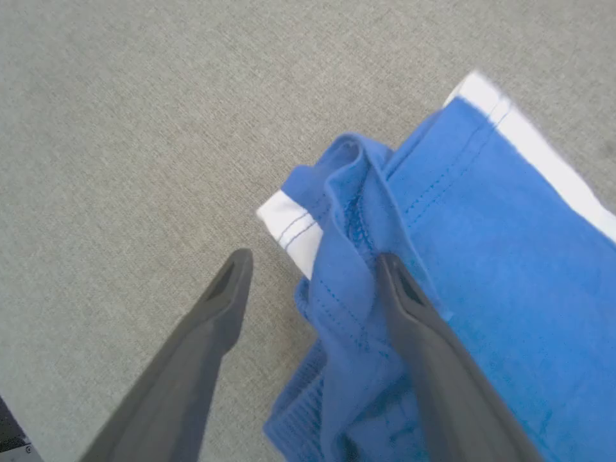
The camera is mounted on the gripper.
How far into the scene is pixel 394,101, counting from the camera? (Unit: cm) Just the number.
16.9

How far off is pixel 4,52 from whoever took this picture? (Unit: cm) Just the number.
20.6

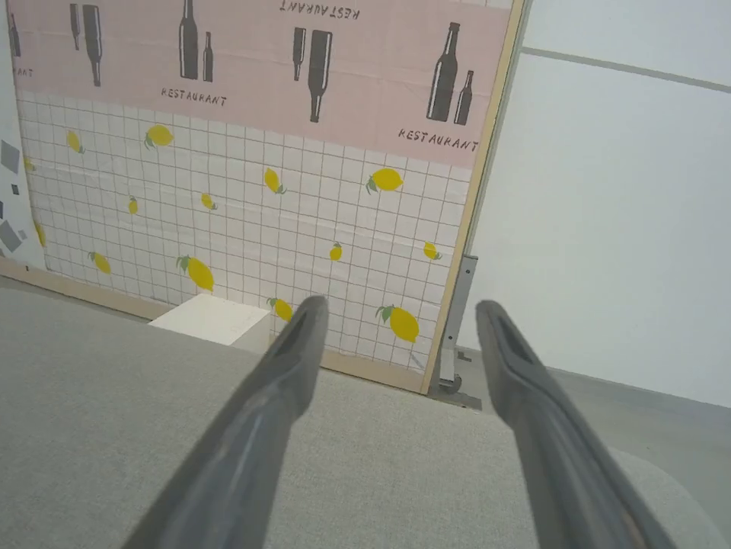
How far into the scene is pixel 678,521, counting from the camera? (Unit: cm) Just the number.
35.7

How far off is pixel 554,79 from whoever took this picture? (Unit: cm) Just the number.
86.2

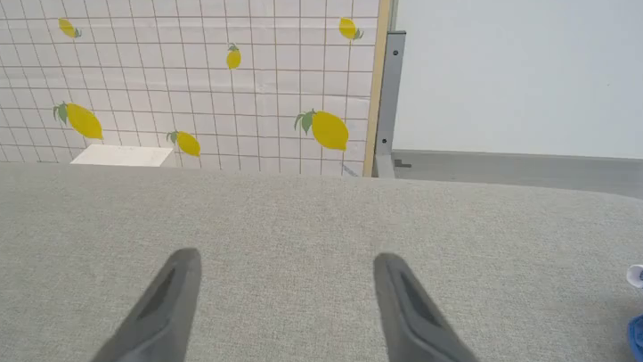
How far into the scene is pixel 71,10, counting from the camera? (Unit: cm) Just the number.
89.2

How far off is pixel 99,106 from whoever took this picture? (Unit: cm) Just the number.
99.9

